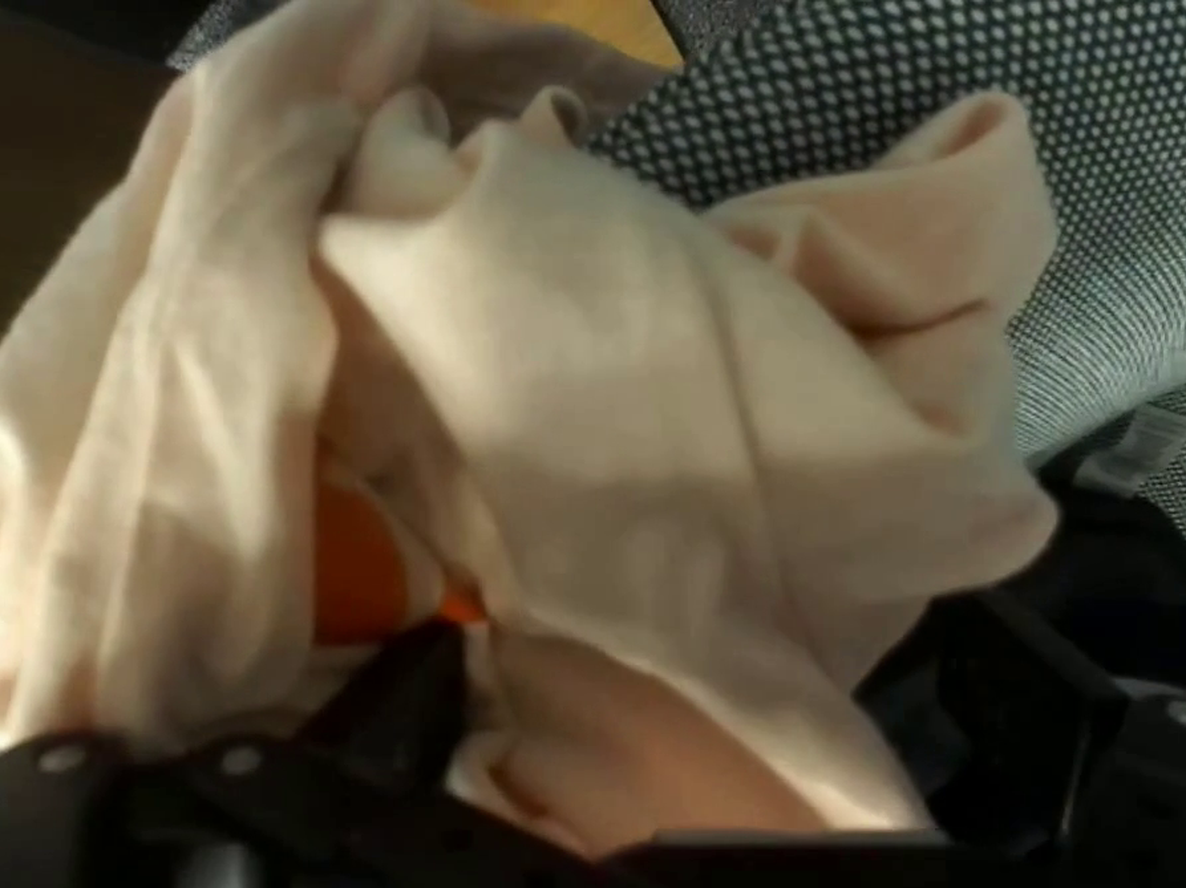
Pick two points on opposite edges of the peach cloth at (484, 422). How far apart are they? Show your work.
Physical size ≈ 13.9 cm
Endpoints: (4, 342), (1052, 517)
Apparent size = √((1052 - 4)² + (517 - 342)²) = 1063 px
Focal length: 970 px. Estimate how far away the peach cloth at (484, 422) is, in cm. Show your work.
Depth = focal length × physical size / apparent size = 970 × 13.9 / 1063 = 12.7 cm
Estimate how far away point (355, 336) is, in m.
0.124
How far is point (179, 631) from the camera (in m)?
0.115
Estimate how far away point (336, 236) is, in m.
0.120
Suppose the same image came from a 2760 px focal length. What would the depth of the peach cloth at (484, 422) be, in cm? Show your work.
Depth = focal length × physical size / apparent size = 2760 × 13.9 / 1063 = 36.1 cm
